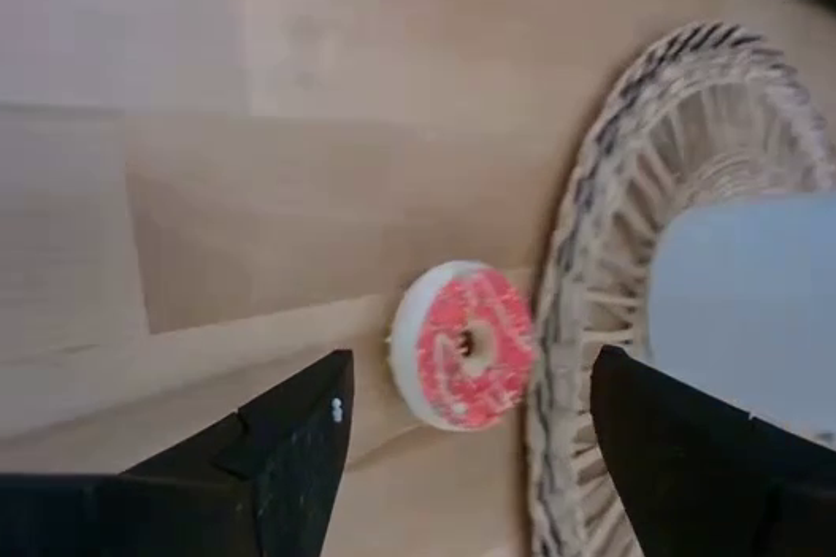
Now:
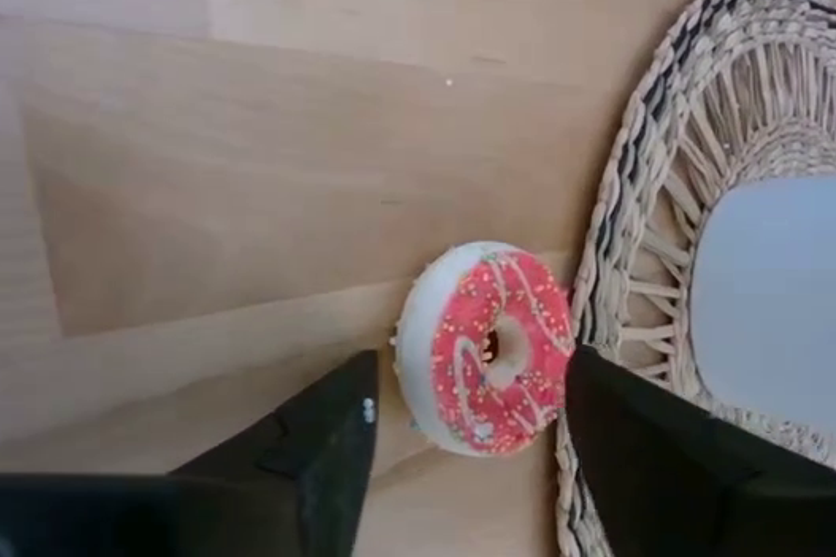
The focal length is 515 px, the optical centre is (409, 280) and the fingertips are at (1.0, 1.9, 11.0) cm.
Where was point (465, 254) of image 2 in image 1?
[444, 271]
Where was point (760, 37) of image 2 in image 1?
[704, 81]
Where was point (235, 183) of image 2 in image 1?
[266, 220]
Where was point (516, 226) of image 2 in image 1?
[487, 248]
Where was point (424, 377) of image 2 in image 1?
[412, 367]
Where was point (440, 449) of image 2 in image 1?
[425, 425]
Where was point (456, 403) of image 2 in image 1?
[436, 386]
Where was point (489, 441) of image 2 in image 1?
[463, 417]
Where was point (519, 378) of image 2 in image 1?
[489, 368]
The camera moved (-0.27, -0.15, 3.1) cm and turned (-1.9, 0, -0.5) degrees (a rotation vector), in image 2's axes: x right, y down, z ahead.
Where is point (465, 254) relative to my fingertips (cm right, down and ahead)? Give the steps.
Same point in image 1: (444, 271)
Lens distortion: small
Without the rotation = (444, 271) rotated by (1.9, 0, 0.5) degrees = (444, 254)
Shift in x = 444 - 465 = -21 px
Pixels from centre = 444 - 409 = 35 px
Depth = (focal length × move right - pixels from centre × move ahead) / shift = (515 × (-0.27) - 35 × 3.1) / (-21) = (-139.05 - 108.5) / (-21) = -247.55 / (-21) = 11.8 cm
Right of the camera = (x - centre x) × depth / focal length = (465 - 409) × 11.8 / 515 = 1.3 cm
Down from the camera = (y - centre y) × depth / focal length = (254 - 280) × 11.8 / 515 = -0.6 cm
From the fingertips = (right, down, depth) - fingertips = (1.3, -0.6, 11.8) - (1.0, 1.9, 11.0) = (0.3, -2.5, 0.8) cm
Between the fingers? no
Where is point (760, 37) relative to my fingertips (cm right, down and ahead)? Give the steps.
Same point in image 1: (704, 81)
Lens distortion: small
Without the rotation = (704, 81) rotated by (1.9, 0, 0.5) degrees = (710, 64)
Shift in x = 710 - 760 = -50 px
Pixels from centre = 710 - 409 = 301 px
Depth = (focal length × move right - pixels from centre × move ahead) / shift = (515 × (-0.27) - 301 × 3.1) / (-50) = (-139.05 - 933.1) / (-50) = -1072.15 / (-50) = 21.4 cm
Right of the camera ≈ 14.8 cm
Down from the camera ≈ -10.2 cm
From the fingertips = (right, down, depth) - fingertips = (14.8, -10.2, 21.4) - (1.0, 1.9, 11.0) = (13.8, -12.1, 10.4) cm
Between the fingers? no
